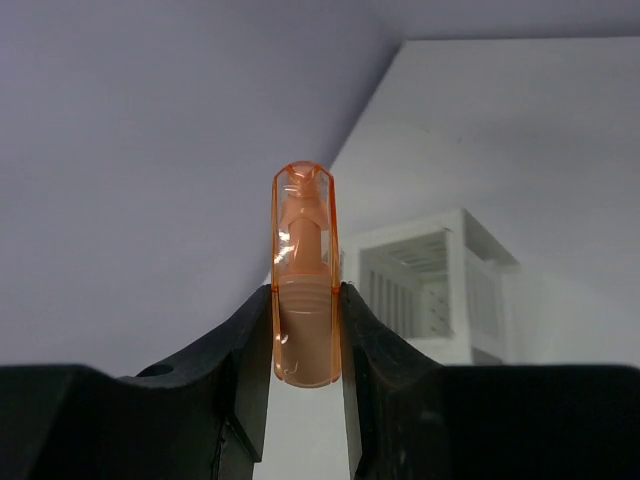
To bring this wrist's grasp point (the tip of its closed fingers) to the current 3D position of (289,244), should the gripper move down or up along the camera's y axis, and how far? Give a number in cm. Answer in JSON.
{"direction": "up", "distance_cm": 1.9}

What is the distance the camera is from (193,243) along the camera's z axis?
21.23 inches

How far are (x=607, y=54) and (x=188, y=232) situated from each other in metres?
0.511

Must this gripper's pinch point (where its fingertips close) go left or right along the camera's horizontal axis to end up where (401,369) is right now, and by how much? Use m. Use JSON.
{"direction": "right", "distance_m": 0.020}

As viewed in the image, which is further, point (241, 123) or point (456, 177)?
point (241, 123)

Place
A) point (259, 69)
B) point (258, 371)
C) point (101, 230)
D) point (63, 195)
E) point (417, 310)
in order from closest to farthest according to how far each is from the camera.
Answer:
1. point (258, 371)
2. point (417, 310)
3. point (63, 195)
4. point (101, 230)
5. point (259, 69)

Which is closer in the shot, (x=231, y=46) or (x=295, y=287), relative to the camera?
(x=295, y=287)

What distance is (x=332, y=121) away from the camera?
1.947 feet

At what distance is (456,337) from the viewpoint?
24.6 cm

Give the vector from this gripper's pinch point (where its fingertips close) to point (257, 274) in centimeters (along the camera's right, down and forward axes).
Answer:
(-9.6, 3.0, 47.3)

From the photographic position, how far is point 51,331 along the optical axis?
18.77 inches

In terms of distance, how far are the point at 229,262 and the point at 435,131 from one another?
33.7 centimetres

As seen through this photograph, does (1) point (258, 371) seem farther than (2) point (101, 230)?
No

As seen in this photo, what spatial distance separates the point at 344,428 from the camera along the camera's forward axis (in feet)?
1.382

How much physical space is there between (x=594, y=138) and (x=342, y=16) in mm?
355

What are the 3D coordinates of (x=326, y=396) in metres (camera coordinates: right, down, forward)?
(0.005, 0.176, 0.452)

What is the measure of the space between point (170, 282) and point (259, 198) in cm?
17.0

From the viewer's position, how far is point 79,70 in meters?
0.394

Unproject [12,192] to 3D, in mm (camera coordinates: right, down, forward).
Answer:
(-318, -52, 402)

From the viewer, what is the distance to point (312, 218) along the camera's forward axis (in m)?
0.134

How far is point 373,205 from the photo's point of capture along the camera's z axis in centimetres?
50.9

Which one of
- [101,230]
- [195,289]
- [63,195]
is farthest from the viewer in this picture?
[195,289]

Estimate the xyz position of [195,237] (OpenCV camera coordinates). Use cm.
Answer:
(-17.2, -0.8, 53.8)

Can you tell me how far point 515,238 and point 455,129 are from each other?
0.164 m

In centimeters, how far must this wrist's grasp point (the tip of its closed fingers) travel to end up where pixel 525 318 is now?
27.0

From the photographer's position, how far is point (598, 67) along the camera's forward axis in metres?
0.385

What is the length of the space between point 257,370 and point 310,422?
393mm
